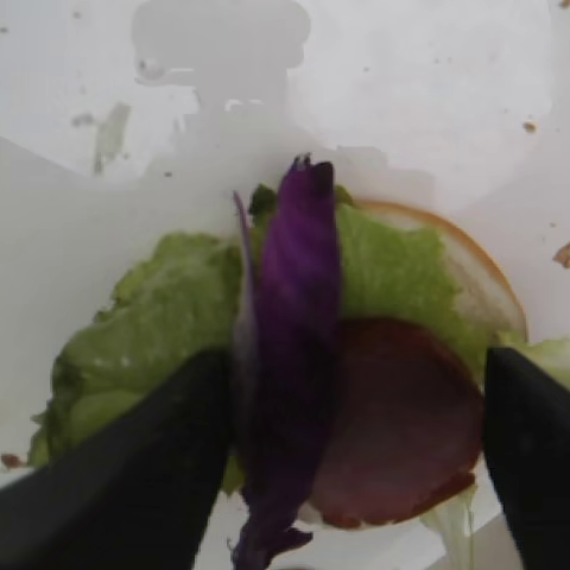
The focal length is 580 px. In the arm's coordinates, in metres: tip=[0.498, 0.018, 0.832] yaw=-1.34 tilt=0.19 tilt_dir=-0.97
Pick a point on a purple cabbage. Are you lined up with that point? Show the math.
Purple cabbage: at (290, 416)
Where the gripper would land: (352, 376)
Gap right in the picture ≈ -0.015 m
Gap up in the picture ≈ -0.002 m
Picture right, in the arm's axes = (cos(yaw), sin(yaw)) = (cos(-1.34), sin(-1.34)) = (0.229, -0.973)
Picture up, in the arm's axes = (-sin(yaw), cos(yaw)) = (0.973, 0.229)
Move = gap right × picture right + gap up × picture up = -0.015 × (0.229, -0.973) + (-0.002) × (0.973, 0.229) = (-0.005, 0.014) m
Goal = tip + move = (0.498, 0.018) + (-0.005, 0.014) = (0.493, 0.032) m
Distance to move = √((-0.005)² + 0.014²) = 0.015 m
Lined up (within 0.02 m)? 0.015 < 0.02, so yes
